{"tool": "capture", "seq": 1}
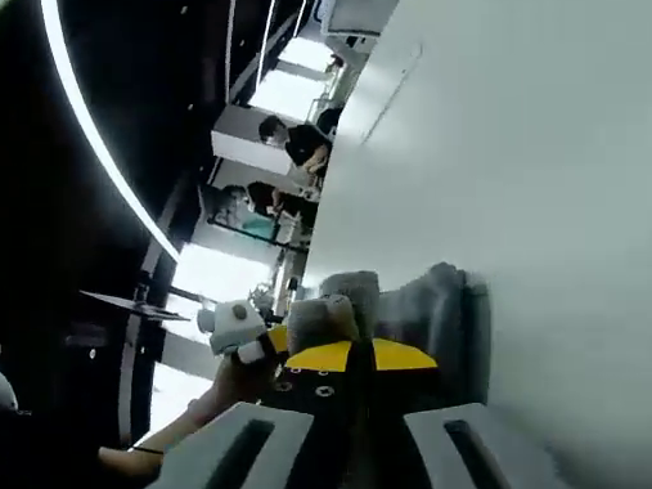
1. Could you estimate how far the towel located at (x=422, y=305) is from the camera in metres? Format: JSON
{"answer_m": 0.17}
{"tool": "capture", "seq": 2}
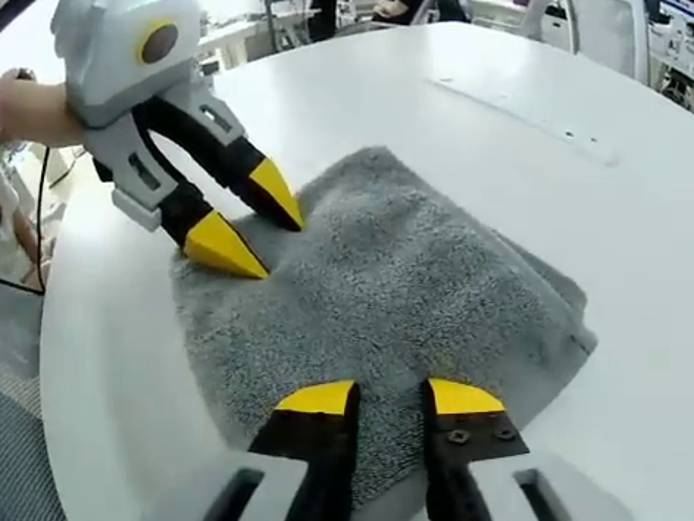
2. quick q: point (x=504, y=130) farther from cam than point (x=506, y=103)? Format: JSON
{"answer": false}
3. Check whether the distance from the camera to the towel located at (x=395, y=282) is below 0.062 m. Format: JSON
{"answer": false}
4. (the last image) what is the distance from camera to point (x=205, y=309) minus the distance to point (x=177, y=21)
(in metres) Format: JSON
{"answer_m": 0.06}
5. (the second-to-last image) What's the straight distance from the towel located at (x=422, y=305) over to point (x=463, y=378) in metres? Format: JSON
{"answer_m": 0.06}
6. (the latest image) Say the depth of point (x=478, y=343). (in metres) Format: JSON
{"answer_m": 0.12}
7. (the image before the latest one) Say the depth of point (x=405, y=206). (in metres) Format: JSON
{"answer_m": 0.29}
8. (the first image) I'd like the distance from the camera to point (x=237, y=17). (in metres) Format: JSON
{"answer_m": 3.23}
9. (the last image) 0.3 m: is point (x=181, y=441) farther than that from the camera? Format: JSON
{"answer": false}
